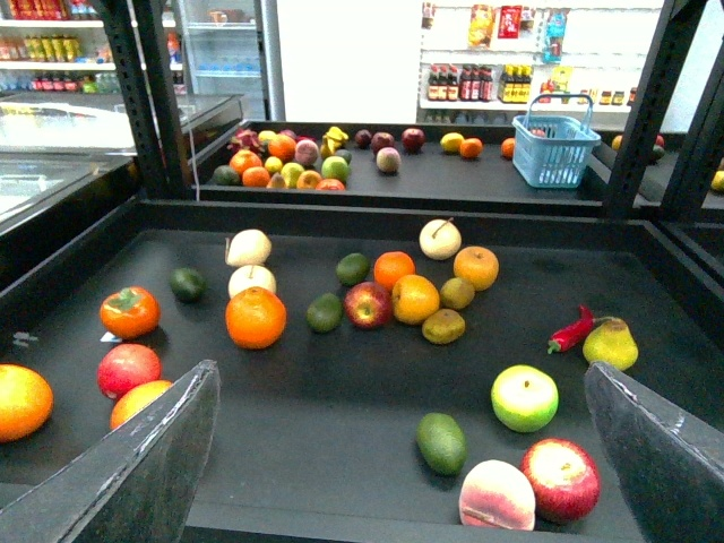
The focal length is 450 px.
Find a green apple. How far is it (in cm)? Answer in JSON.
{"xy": [524, 393], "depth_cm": 57.3}
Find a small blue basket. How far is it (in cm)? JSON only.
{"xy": [551, 161], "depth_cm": 139.7}
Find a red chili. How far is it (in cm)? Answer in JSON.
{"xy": [574, 333], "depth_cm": 73.7}
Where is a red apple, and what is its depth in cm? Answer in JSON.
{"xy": [561, 472], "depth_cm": 47.3}
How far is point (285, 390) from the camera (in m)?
0.65
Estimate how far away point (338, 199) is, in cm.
114.6
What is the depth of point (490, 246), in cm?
105.5
